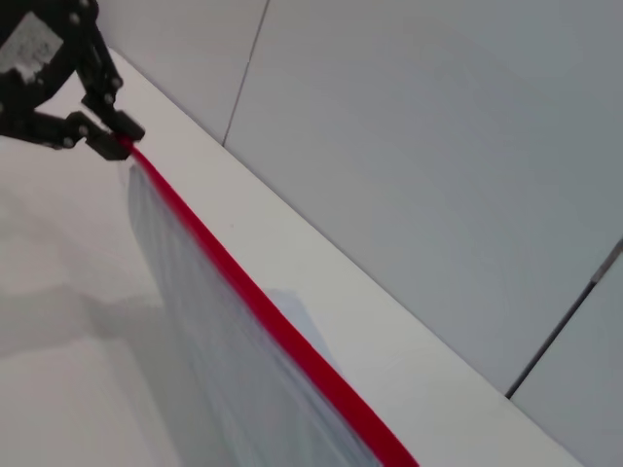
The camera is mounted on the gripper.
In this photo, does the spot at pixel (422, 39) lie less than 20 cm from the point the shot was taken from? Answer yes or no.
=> no
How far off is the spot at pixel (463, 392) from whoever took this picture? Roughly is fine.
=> 46 cm
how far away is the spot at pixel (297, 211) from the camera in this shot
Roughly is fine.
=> 59 cm
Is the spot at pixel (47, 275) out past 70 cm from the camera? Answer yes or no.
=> no
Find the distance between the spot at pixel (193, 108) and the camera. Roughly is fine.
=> 66 cm
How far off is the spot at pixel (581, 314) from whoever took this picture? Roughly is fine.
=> 43 cm
